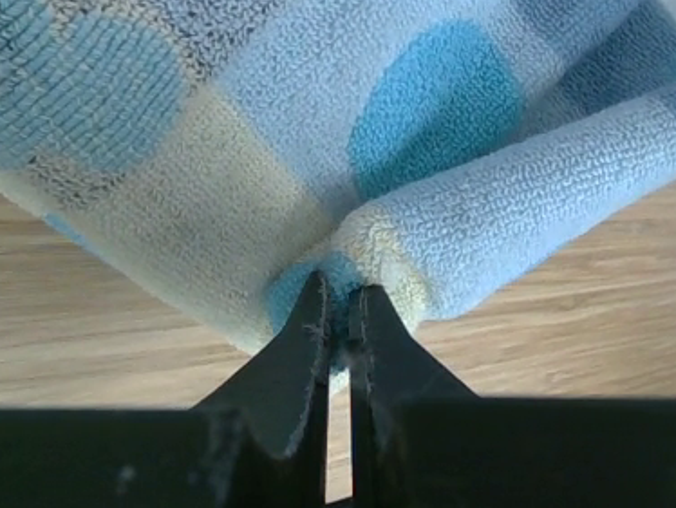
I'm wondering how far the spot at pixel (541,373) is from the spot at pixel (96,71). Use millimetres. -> 193 millimetres.
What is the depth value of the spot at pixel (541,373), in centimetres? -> 25.1 centimetres.
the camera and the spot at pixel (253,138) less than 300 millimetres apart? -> Yes.
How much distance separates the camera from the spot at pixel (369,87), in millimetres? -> 141 millimetres.
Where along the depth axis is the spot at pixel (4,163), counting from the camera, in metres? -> 0.115 metres.
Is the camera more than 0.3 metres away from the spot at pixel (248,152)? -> No.
